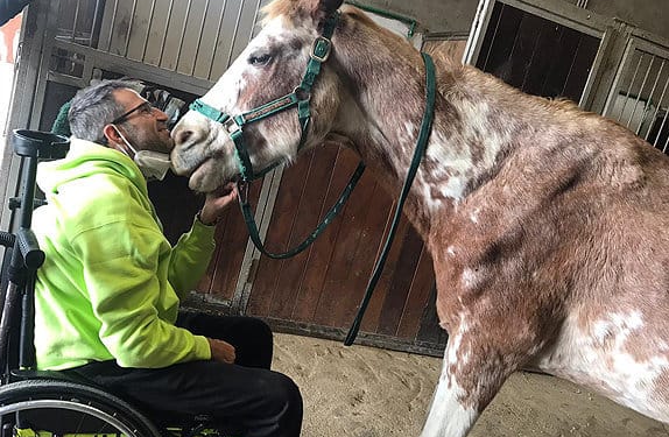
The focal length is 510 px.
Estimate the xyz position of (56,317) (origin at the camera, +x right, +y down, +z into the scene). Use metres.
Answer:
(-0.63, 0.22, 1.15)

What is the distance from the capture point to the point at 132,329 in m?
1.07

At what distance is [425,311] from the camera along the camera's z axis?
3292mm

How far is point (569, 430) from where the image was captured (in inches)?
110

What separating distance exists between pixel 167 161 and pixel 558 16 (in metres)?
2.38

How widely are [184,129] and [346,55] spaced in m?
0.51

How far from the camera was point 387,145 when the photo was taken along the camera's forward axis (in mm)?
1530

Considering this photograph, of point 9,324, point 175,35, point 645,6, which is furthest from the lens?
point 645,6

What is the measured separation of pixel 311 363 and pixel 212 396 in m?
1.62

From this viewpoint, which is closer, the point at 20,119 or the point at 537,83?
the point at 20,119

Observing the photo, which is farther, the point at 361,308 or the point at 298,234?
the point at 298,234

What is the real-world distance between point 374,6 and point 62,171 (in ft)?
12.9

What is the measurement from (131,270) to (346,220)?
1998 millimetres

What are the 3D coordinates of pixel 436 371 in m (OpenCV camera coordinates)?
(0.62, 0.93, 3.11)

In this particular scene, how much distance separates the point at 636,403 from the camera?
1.41m

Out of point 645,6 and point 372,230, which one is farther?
point 645,6

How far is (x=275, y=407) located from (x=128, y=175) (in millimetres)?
647

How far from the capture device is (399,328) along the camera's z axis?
129 inches

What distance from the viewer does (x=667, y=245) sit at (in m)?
1.28

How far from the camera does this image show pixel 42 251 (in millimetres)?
1028

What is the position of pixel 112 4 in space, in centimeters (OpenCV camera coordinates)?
(-184, -178, 419)

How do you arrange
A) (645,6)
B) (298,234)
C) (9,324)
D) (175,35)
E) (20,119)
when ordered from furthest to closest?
1. (645,6)
2. (175,35)
3. (298,234)
4. (20,119)
5. (9,324)

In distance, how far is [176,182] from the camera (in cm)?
263
